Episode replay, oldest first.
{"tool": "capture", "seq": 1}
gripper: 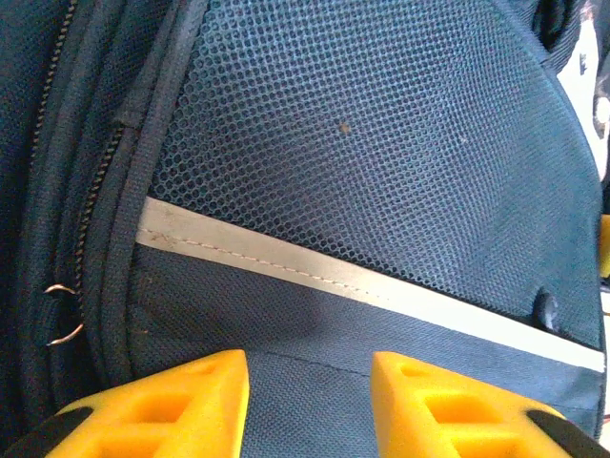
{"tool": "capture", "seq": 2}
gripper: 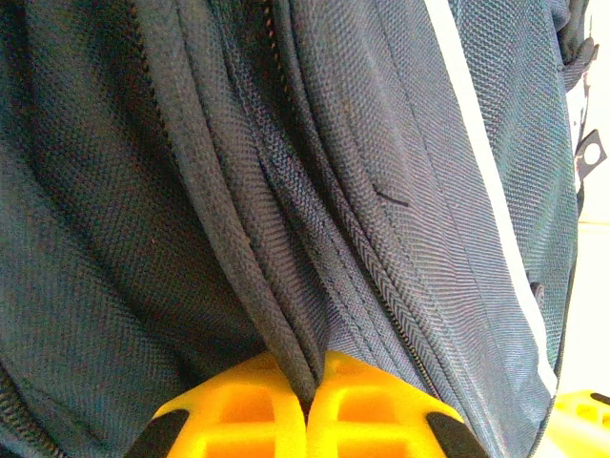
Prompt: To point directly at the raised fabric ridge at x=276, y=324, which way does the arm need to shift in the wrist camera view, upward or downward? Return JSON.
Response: {"estimate": "up"}

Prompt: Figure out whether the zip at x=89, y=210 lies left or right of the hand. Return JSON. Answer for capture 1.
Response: {"estimate": "left"}

